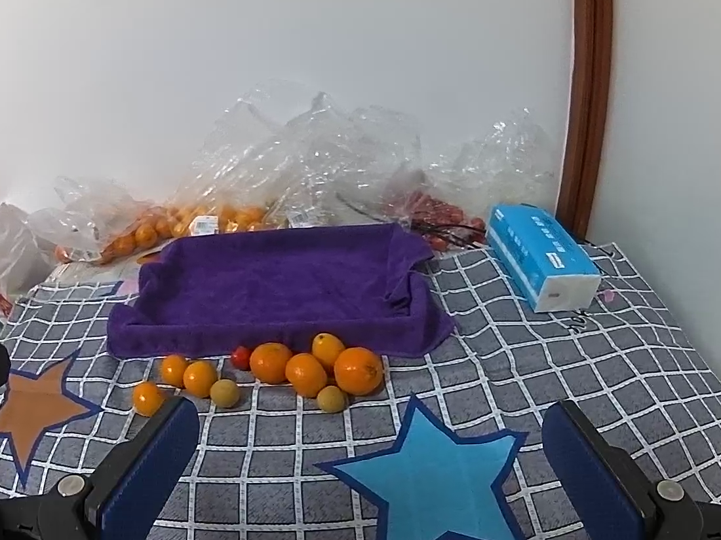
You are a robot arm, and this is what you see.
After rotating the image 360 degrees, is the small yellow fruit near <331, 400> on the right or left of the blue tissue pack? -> Left.
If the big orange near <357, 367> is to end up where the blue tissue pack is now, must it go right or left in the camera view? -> Right.
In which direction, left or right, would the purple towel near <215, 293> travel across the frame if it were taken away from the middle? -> Left.
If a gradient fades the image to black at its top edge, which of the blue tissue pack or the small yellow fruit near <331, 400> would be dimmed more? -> The blue tissue pack.
